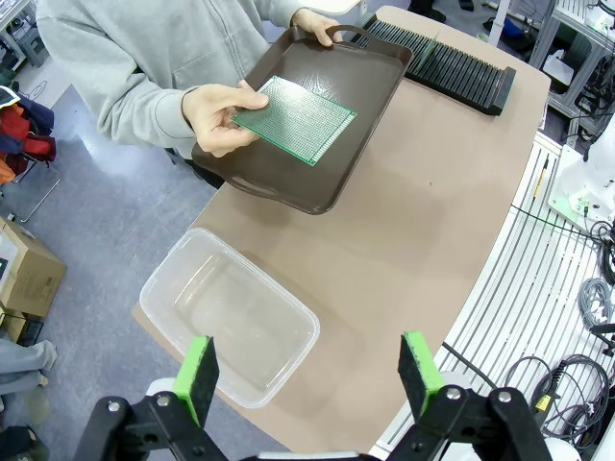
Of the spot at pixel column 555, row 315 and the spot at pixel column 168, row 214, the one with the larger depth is the spot at pixel column 168, row 214.
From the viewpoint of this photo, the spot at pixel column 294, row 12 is 66.3 cm away.
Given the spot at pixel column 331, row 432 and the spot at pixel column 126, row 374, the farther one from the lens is the spot at pixel column 126, row 374.
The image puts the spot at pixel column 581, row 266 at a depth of 74.5 cm.
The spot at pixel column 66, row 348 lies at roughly 159.0 cm from the camera.
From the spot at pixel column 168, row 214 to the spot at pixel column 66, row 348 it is 101.8 cm.
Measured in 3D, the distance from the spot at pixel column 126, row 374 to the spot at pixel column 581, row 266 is 196.3 cm.
